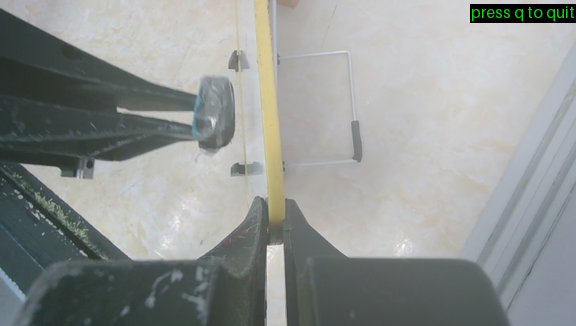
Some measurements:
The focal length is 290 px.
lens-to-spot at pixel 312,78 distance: 40.6 cm
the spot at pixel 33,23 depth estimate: 60.4 cm
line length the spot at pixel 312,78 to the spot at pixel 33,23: 62.2 cm
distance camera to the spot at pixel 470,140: 33.8 cm
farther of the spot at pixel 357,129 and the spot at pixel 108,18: The spot at pixel 108,18
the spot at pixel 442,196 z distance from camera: 33.6 cm
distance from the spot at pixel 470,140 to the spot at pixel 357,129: 12.9 cm
